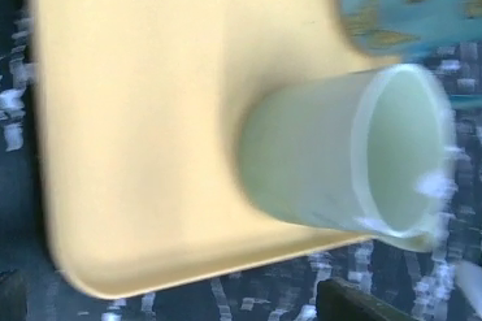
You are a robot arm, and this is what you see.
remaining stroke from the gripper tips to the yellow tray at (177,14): 18.0 centimeters
